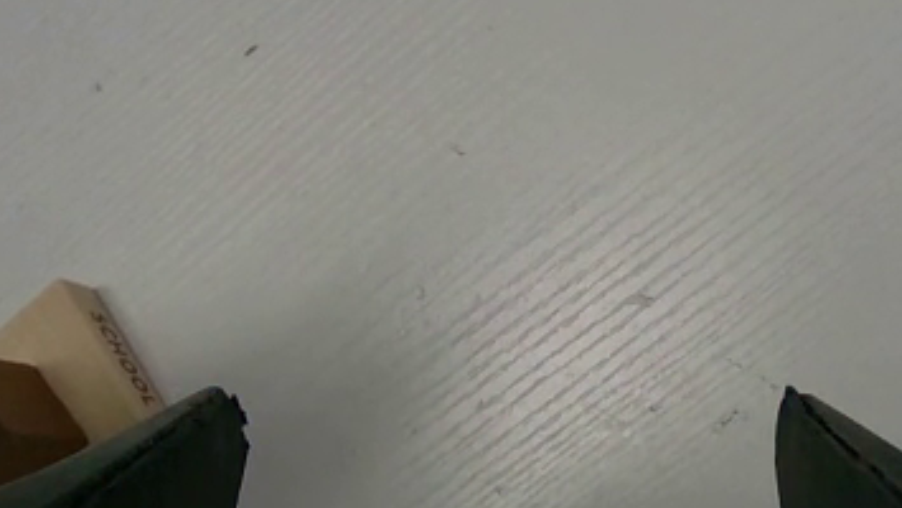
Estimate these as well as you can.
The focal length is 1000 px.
<question>Which way should the small dark brown block at x=8, y=425 slide to reach the farther side edge of the photo, right or left?</question>
<answer>right</answer>
<question>Which way should the small dark brown block at x=8, y=425 slide to reach the nearer side edge of the photo, right or left?</question>
<answer>left</answer>
